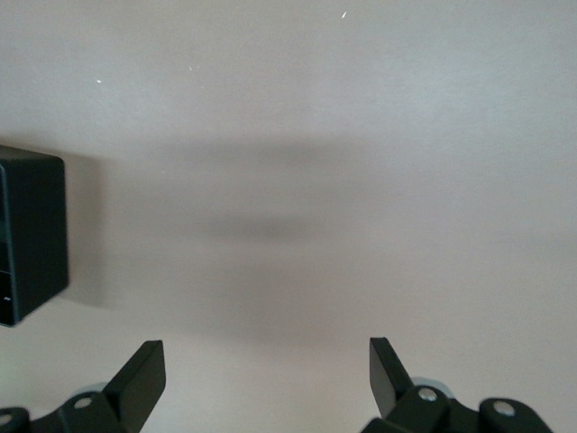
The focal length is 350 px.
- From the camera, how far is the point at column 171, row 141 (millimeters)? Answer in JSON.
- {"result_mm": 484}
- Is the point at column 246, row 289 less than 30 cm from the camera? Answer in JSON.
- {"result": false}
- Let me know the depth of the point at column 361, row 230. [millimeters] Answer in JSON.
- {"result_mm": 464}
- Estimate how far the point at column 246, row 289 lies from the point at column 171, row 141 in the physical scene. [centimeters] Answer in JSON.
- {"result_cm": 23.8}
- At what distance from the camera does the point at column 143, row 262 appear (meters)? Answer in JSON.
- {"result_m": 0.549}
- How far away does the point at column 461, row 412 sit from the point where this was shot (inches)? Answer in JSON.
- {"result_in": 4.0}
